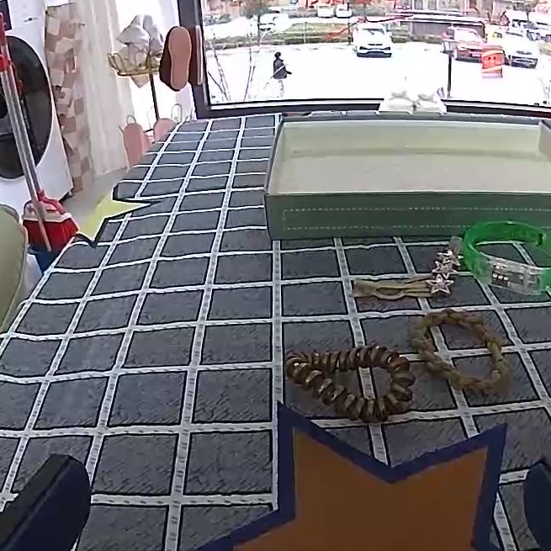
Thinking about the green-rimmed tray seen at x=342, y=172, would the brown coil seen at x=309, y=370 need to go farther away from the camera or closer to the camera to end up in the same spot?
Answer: Farther.
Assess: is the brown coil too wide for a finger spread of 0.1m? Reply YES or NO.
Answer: NO.
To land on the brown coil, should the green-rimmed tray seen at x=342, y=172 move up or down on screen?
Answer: Down.
